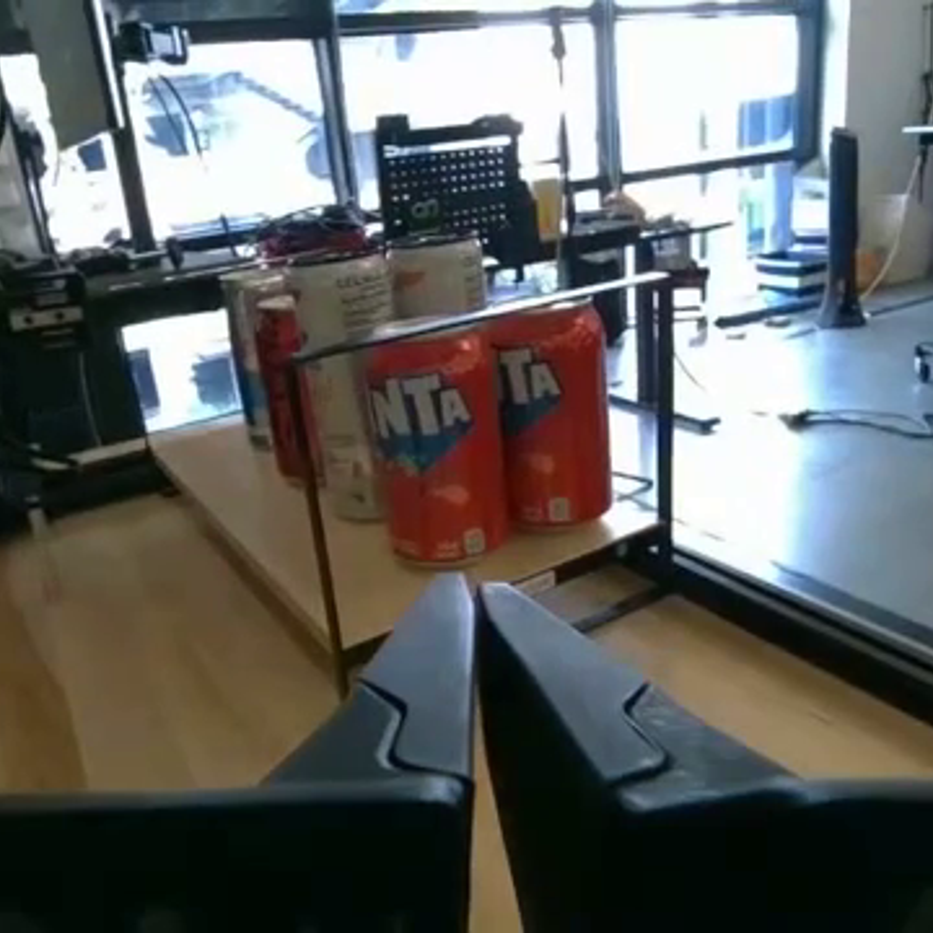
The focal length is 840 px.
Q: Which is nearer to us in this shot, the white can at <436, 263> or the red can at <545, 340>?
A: The red can
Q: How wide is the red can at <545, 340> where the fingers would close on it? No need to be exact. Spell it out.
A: Six centimetres
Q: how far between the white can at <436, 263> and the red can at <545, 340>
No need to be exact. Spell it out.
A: Ten centimetres
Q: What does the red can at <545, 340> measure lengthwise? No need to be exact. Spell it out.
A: Twelve centimetres
